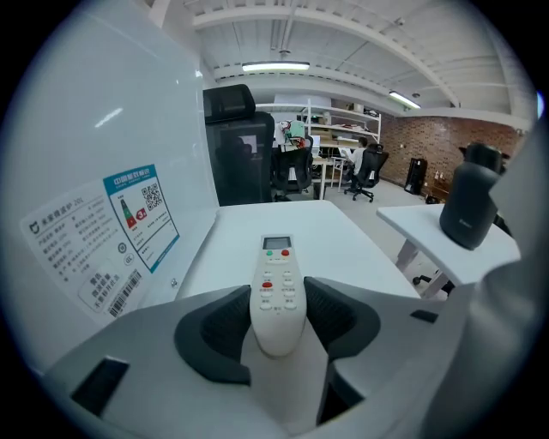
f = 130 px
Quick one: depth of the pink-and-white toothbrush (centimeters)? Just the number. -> Not in this picture
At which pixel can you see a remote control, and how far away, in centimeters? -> <276, 279>, 10.0 centimetres
